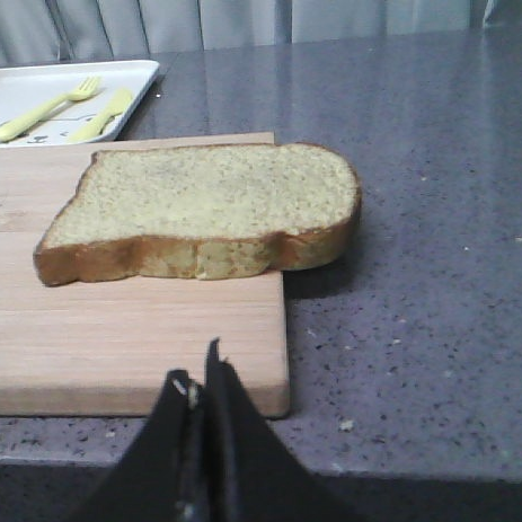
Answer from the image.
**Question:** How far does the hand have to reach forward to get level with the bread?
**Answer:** 0.15 metres

